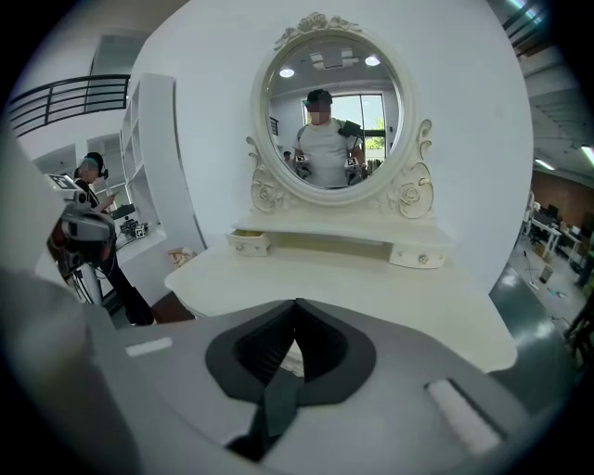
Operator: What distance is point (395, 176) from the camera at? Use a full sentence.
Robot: The depth of point (395, 176) is 0.349 metres.
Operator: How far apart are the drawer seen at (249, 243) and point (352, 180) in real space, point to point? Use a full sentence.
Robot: As the crow flies, the drawer seen at (249, 243) to point (352, 180) is 0.403 metres.
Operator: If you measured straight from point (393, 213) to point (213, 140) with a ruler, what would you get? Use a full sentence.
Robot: Measured point to point, point (393, 213) and point (213, 140) are 0.875 metres apart.
